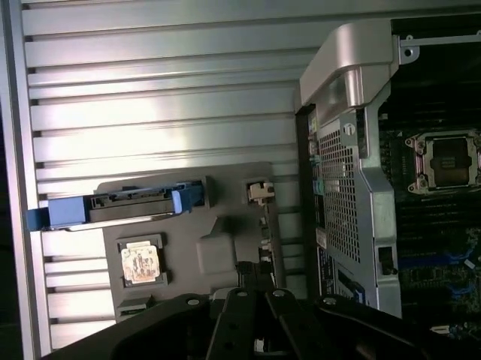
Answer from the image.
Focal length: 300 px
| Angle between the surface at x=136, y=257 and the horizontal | 3° |
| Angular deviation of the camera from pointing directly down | 2° |
